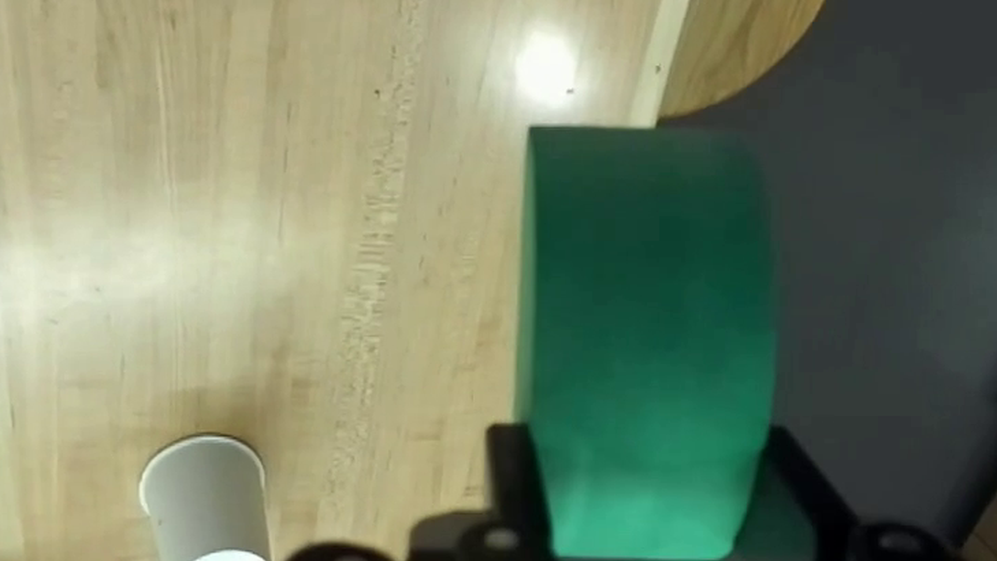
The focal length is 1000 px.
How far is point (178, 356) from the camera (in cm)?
60.2
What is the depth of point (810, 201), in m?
2.195
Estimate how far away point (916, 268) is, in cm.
245.1
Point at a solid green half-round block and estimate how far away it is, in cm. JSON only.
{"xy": [647, 344], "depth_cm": 16.3}
